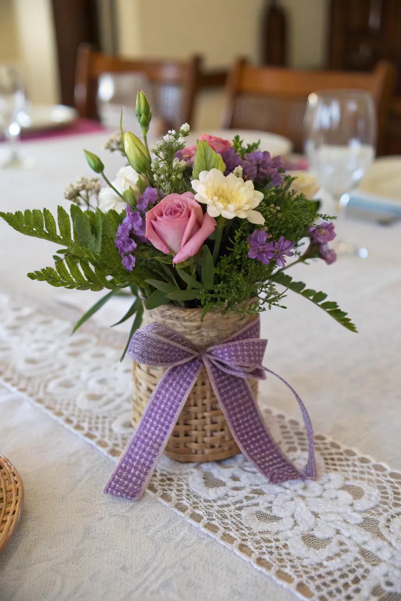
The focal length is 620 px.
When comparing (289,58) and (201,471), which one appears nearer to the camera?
(201,471)

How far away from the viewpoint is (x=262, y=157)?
520mm

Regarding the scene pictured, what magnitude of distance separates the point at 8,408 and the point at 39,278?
0.22 m

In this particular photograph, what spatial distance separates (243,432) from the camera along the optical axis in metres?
0.54

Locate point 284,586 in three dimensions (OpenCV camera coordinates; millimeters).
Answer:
(57, 193, 420)

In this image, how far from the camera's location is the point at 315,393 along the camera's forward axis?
2.20 feet

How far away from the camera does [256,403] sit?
55cm

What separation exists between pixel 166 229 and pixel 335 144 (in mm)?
603

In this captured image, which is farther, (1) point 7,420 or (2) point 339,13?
(2) point 339,13

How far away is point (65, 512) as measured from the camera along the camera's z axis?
496 millimetres

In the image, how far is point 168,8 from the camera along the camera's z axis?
3104 mm

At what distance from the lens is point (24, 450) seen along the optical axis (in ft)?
1.90

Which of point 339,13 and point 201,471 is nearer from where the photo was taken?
point 201,471

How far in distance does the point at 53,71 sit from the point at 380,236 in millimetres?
2448

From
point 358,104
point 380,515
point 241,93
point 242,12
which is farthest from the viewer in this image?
point 242,12

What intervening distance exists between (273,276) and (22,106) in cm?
112

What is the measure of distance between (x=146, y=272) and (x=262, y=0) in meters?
3.68

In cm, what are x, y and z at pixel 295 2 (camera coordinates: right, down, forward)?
(60, -189, 393)

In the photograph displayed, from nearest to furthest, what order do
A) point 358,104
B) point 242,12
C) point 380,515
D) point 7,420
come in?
point 380,515 → point 7,420 → point 358,104 → point 242,12

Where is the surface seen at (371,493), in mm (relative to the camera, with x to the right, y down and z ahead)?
(141, 159, 513)

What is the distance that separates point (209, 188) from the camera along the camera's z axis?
1.45 feet

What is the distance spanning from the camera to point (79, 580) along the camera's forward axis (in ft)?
1.42

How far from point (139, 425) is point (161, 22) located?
2.98 meters
